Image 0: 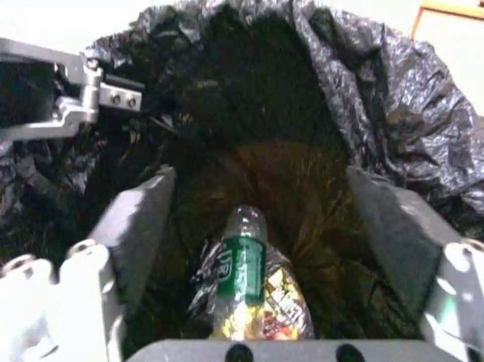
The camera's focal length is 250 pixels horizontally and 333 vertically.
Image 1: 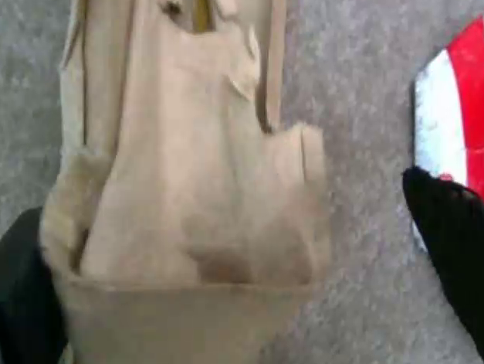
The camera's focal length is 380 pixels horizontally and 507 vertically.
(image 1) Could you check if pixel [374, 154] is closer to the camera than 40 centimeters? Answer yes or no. Yes
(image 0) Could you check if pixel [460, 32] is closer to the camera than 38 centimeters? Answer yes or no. No
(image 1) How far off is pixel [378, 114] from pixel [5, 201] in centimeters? 16.1 centimeters
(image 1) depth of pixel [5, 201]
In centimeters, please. 12.0 centimeters
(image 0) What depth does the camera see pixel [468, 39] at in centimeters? 59.6 centimeters
